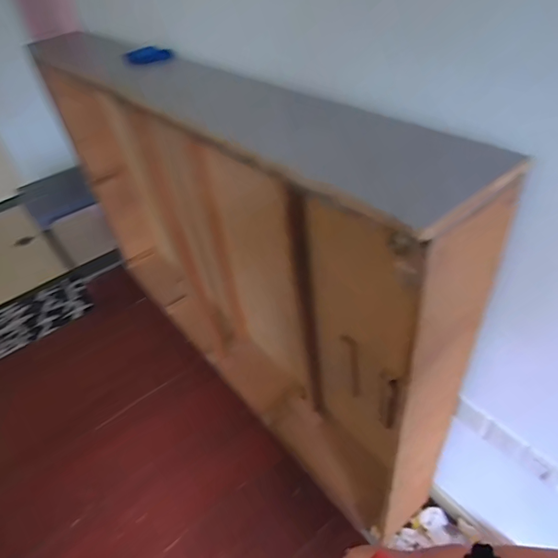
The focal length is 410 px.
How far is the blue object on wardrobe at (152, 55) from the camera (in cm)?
129.1
